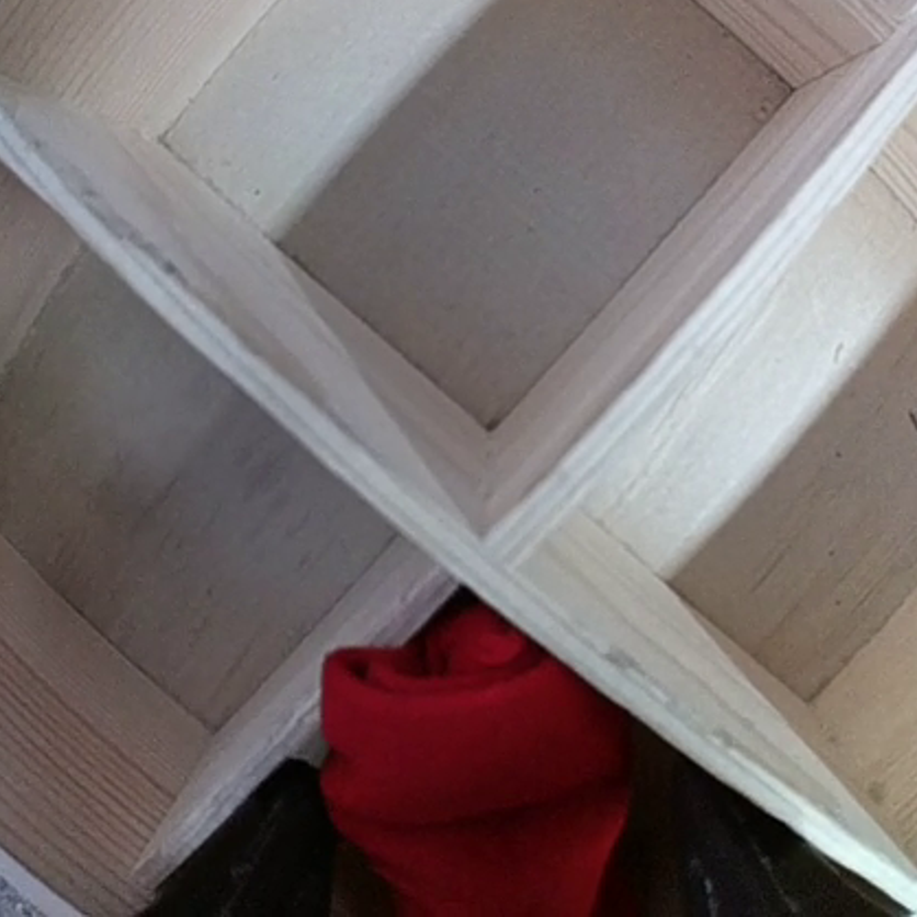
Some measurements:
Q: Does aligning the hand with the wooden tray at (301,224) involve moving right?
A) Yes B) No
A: B)
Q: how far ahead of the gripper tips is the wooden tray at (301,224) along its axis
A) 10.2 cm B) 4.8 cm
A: B)
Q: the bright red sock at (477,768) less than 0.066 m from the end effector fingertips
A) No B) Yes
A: B)
